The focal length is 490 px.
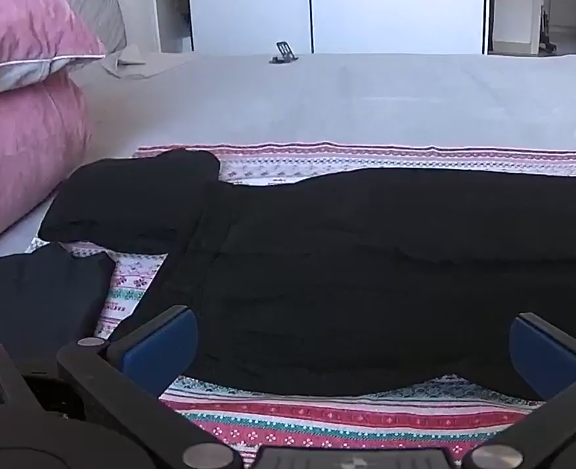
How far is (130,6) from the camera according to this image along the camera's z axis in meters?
2.147

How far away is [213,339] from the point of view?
1.411ft

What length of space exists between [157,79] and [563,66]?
1289mm

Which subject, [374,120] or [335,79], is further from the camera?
[335,79]

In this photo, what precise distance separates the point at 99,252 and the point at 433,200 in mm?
429

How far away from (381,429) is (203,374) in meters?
0.151

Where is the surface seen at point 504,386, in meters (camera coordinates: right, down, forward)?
(0.165, 0.121, 0.345)

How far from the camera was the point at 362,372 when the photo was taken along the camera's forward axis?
38.1 cm

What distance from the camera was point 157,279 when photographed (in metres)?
0.521

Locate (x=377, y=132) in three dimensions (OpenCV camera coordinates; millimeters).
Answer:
(164, -189, 891)

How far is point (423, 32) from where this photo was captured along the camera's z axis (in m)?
2.181

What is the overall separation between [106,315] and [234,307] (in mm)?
139

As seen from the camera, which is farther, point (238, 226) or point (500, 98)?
point (500, 98)

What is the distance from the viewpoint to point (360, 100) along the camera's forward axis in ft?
3.567

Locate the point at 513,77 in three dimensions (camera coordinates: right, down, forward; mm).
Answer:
(619, -434, 1216)

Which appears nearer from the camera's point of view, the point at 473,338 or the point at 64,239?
the point at 473,338

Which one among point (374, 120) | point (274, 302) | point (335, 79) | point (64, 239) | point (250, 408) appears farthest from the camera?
point (335, 79)

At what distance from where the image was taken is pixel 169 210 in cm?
62.9

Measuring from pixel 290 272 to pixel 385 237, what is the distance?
0.406 feet

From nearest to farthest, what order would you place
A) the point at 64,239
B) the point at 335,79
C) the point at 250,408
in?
the point at 250,408, the point at 64,239, the point at 335,79

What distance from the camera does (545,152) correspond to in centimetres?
75.4

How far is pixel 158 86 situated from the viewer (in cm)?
139.5

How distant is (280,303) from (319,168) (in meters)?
0.326
